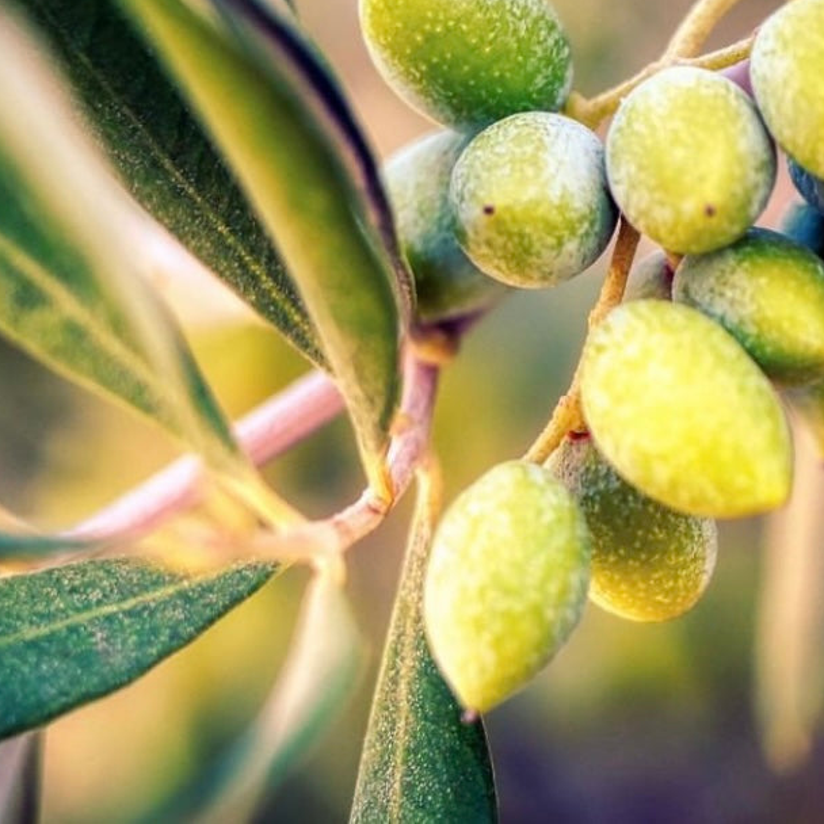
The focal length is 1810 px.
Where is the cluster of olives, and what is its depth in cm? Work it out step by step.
Pixel: (682, 298)
Endpoints: (500, 699), (792, 0)
Apparent span = √((792 − 500)² + (699 − 0)²) = 758 px
True span ≈ 6.5 cm
Depth = focal length × true span ÷ apparent span = 1810 × 6.5 ÷ 758 = 15.5 cm
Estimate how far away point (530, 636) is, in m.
0.143
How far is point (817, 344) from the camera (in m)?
0.155
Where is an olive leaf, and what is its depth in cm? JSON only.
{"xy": [281, 179], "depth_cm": 13.9}
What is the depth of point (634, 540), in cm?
16.1
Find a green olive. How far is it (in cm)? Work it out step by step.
Pixel: (504, 583)
Endpoints: (473, 710), (534, 468)
Apparent span = √((534 − 473)² + (710 − 468)²) = 250 px
True span ≈ 2.0 cm
Depth = focal length × true span ÷ apparent span = 1810 × 2.0 ÷ 250 = 14.5 cm
